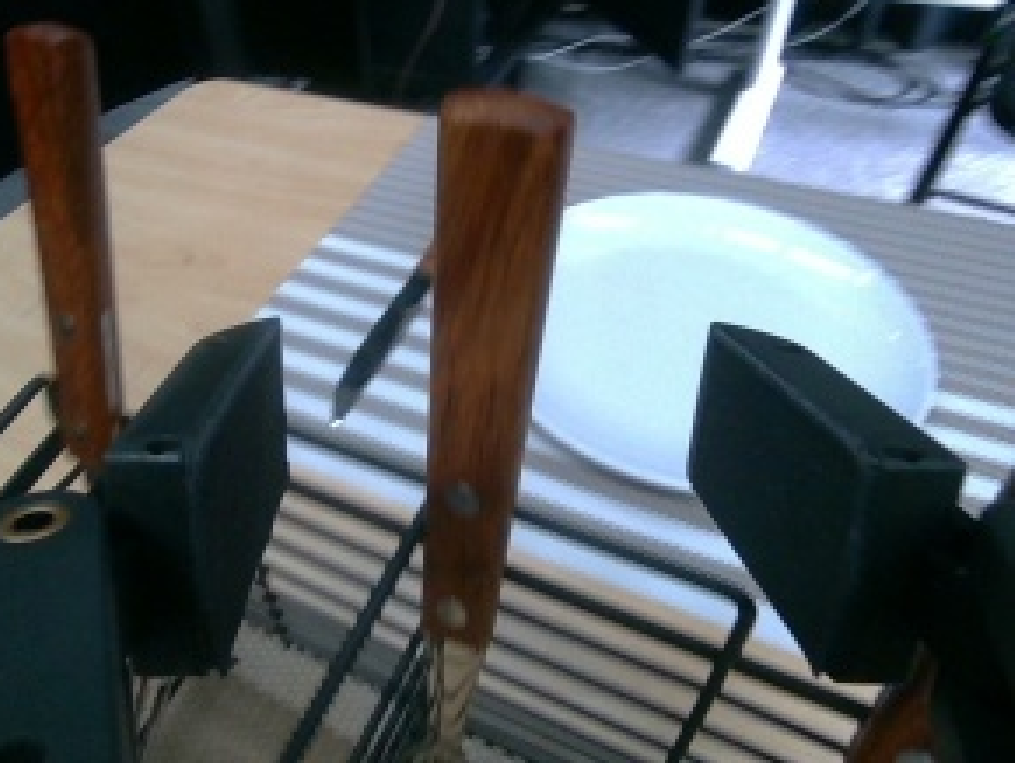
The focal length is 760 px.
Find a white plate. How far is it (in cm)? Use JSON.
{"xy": [677, 264], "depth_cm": 40.5}
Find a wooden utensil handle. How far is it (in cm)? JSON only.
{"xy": [54, 57], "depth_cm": 14.2}
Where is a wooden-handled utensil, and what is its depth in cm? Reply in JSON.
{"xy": [505, 131], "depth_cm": 9.0}
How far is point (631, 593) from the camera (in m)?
0.279
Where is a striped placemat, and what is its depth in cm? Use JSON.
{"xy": [1013, 285], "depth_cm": 38.5}
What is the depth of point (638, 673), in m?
0.258
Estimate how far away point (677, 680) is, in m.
0.256
